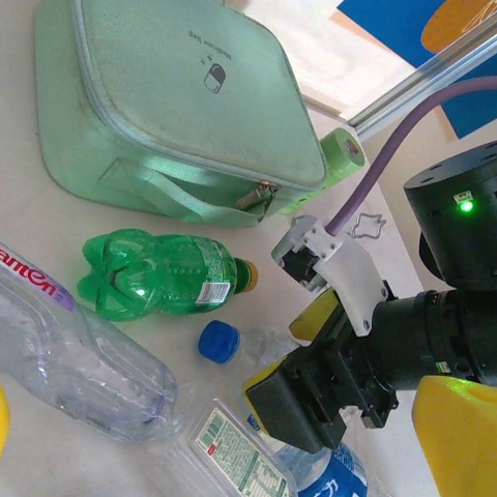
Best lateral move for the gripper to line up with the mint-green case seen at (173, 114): left.
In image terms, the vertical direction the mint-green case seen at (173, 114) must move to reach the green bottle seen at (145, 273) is down.
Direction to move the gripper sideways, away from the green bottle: right.
